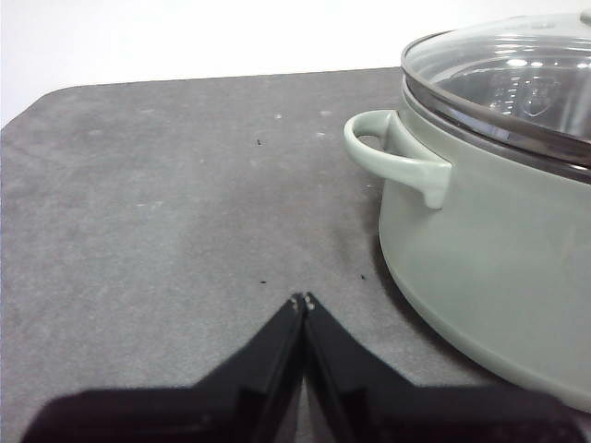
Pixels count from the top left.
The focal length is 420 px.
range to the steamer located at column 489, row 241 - 187 millimeters.
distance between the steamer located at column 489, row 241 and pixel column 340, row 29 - 635 millimeters.
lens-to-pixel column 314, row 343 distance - 97 millimeters.
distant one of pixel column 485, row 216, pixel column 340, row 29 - Pixel column 340, row 29.
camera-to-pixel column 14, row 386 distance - 246 millimeters.
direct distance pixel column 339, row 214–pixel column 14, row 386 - 264 millimeters.
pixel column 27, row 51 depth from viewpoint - 674 millimeters.
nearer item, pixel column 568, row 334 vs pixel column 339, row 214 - Pixel column 568, row 334.
